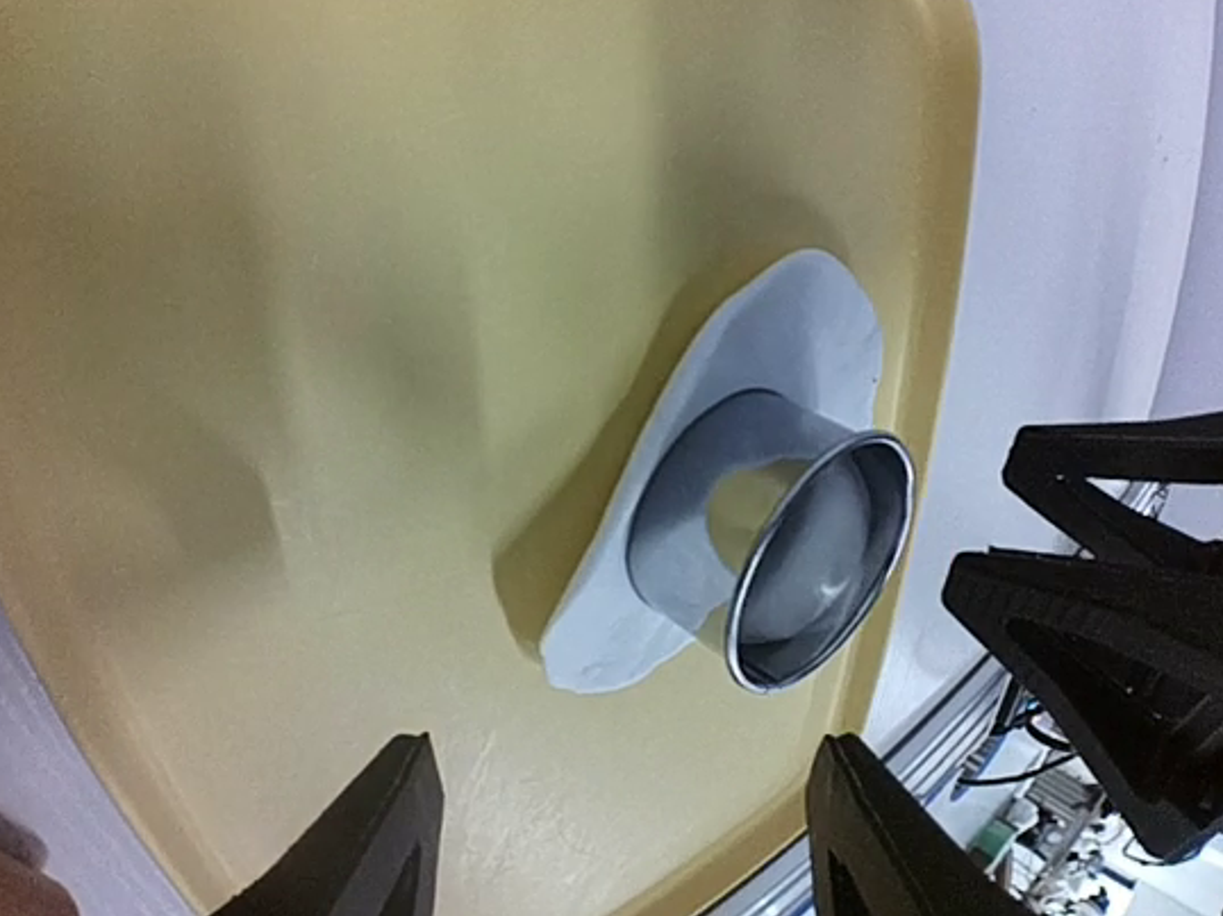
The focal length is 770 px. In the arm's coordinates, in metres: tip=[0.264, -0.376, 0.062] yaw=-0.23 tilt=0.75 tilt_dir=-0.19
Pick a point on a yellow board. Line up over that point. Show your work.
Yellow board: at (353, 167)
Spot straight below the gripper: (425, 574)
Error right in the picture ≈ -0.002 m
Error up in the picture ≈ 0.070 m
Picture right, in the arm's axes = (cos(yaw), sin(yaw)) = (cos(-0.23), sin(-0.23)) = (0.974, -0.228)
Picture up, in the arm's axes = (-sin(yaw), cos(yaw)) = (0.228, 0.974)
Move = error right × picture right + error up × picture up = -0.002 × (0.974, -0.228) + 0.070 × (0.228, 0.974) = (0.014, 0.069) m
Target = tip + move = (0.264, -0.376) + (0.014, 0.069) = (0.278, -0.307) m
Length of the move = √(0.014² + 0.069²) = 0.070 m
Lined up before moving (within 0.02 m)? 0.070 ≥ 0.02, so no
